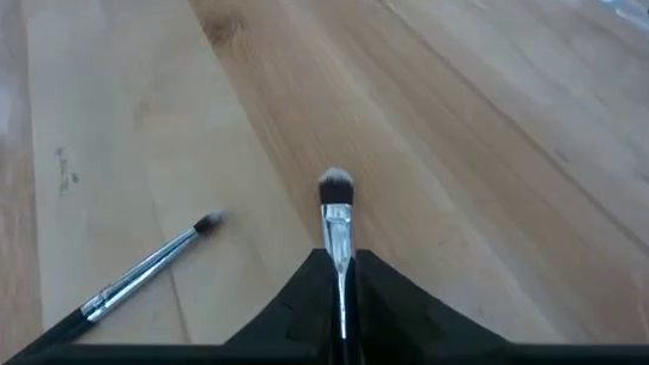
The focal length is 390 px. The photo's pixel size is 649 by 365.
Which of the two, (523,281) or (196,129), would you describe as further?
(196,129)

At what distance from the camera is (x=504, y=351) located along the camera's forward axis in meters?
0.039

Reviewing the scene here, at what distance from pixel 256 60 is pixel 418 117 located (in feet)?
0.190

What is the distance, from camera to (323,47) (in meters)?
0.138

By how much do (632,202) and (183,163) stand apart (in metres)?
0.121

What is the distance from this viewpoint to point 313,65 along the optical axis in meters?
0.133

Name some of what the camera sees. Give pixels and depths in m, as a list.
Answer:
- slim makeup brush [335, 207]: 0.101 m
- ferrule [340, 269]: 0.092 m

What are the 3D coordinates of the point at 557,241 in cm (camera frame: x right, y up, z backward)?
(5.7, -1.4, -9.7)

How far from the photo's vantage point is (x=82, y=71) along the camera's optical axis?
0.141 meters

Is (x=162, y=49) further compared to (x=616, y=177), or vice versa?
(x=162, y=49)

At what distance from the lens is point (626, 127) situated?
0.112 m

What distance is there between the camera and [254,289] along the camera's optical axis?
93 millimetres

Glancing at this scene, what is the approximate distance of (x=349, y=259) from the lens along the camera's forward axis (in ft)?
0.308

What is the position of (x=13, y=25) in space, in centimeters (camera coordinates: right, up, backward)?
(-14.2, 7.2, -17.1)

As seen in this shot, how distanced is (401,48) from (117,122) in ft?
0.322

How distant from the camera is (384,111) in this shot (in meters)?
0.118

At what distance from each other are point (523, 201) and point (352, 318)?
55 millimetres

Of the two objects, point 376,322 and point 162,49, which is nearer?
point 376,322
